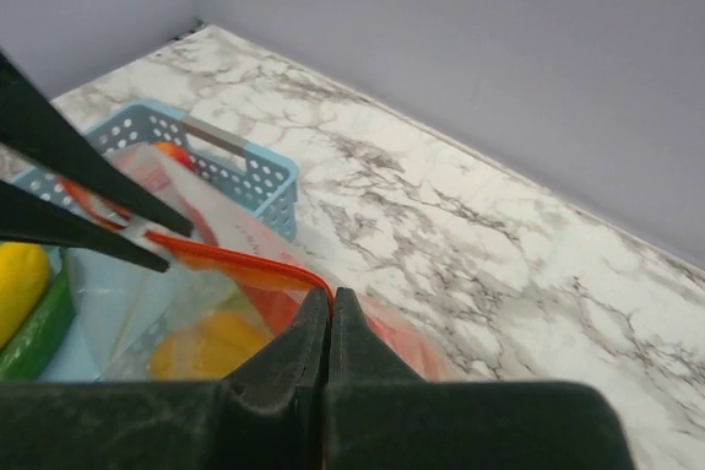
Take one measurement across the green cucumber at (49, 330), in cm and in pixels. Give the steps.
Actual span ≈ 3.1 cm
Edges: (29, 318), (63, 339)
Apparent span = √((63 − 29)² + (339 − 318)²) = 40 px
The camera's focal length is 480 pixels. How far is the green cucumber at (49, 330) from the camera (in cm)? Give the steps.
Distance = focal length × actual span / apparent span = 480 × 3.1 / 40 = 37.2 cm
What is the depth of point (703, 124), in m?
0.38
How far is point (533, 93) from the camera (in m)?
0.47
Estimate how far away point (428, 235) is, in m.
0.48
